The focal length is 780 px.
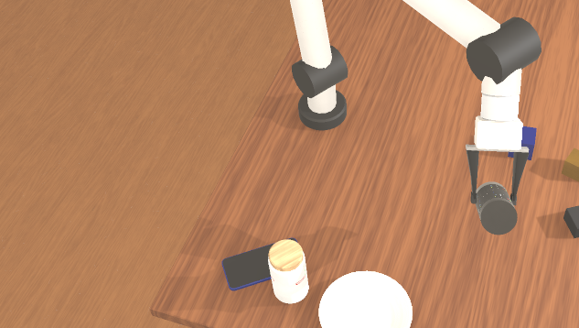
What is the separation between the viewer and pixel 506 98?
127.5cm

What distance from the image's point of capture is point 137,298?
252.0 cm

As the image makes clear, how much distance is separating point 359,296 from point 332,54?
51.6 centimetres

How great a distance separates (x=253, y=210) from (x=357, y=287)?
0.935 ft

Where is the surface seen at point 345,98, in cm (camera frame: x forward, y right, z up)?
(176.1, 12.6, 14.8)

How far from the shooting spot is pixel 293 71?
1682 millimetres

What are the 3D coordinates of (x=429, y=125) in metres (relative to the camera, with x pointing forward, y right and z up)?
(1.730, 0.312, 0.087)

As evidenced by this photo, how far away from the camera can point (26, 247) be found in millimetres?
2685

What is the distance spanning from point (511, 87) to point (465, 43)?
0.349ft

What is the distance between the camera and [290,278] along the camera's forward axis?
1.398 metres

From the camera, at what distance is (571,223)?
1507 millimetres

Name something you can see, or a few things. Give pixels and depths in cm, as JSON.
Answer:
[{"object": "cube", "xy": [576, 165], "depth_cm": 157.0}, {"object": "bottle", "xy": [496, 208], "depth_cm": 126.9}, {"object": "plate", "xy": [365, 312], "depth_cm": 144.2}]

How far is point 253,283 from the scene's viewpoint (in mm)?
1501

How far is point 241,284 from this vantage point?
150.0cm
